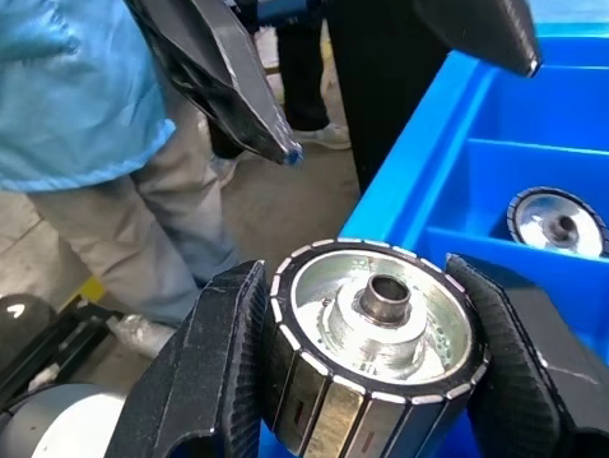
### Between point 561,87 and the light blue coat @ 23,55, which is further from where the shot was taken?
The light blue coat @ 23,55.

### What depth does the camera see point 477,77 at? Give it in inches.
7.9 in.

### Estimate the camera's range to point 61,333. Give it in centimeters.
104.6 cm.

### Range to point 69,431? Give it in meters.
0.282 m.

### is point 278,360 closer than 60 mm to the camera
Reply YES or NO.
NO.

